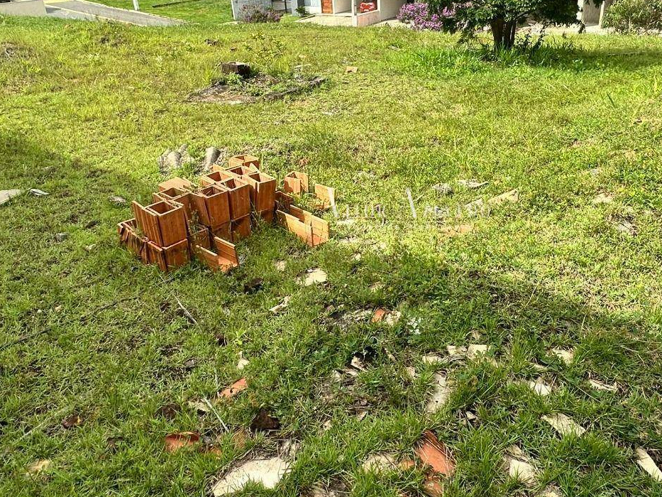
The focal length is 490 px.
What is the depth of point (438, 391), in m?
2.176
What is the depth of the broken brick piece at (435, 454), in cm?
192.0
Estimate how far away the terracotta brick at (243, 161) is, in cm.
403.1
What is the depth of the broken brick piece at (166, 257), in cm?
320.5
